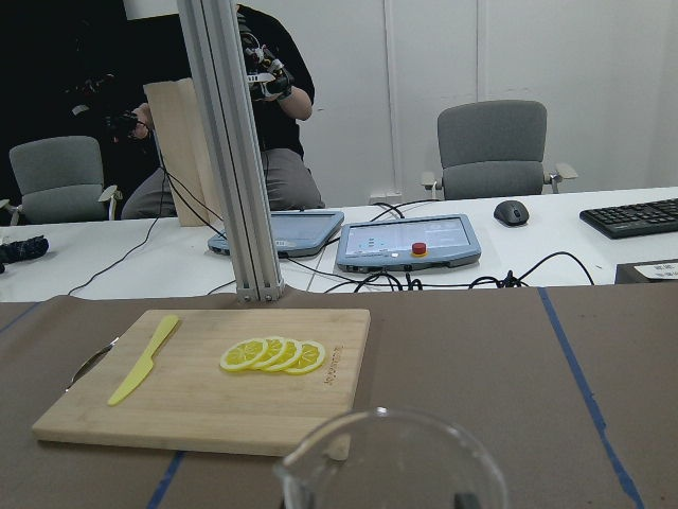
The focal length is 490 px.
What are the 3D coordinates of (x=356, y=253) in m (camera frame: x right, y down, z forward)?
(0.035, 0.002, 1.044)

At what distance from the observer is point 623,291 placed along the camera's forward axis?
2.150 feet

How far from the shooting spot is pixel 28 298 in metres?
1.087

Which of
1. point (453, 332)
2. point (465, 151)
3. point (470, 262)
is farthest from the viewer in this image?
point (465, 151)

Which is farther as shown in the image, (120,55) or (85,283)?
(120,55)

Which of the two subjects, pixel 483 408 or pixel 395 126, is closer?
pixel 483 408

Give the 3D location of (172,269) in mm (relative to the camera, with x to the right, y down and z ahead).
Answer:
(-392, 40, 1143)

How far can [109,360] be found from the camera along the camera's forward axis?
1.989ft

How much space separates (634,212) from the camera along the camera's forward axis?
1104 mm

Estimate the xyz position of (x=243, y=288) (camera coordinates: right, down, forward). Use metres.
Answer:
(-0.143, 0.053, 0.719)

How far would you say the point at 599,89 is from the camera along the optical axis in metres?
2.339

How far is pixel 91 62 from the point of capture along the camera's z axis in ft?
4.123

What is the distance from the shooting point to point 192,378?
1.829 feet

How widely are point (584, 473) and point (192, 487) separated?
340 millimetres

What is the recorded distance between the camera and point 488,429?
1.520 feet

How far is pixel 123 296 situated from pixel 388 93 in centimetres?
179.6

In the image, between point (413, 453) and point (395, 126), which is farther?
point (395, 126)

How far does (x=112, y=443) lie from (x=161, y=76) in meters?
1.013

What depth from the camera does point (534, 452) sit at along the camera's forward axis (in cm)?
43.5

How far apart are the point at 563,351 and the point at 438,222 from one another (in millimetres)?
623

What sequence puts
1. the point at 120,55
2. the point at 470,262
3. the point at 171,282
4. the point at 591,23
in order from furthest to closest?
the point at 591,23 → the point at 120,55 → the point at 171,282 → the point at 470,262

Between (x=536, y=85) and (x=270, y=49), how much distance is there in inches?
54.48

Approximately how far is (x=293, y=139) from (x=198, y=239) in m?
0.637
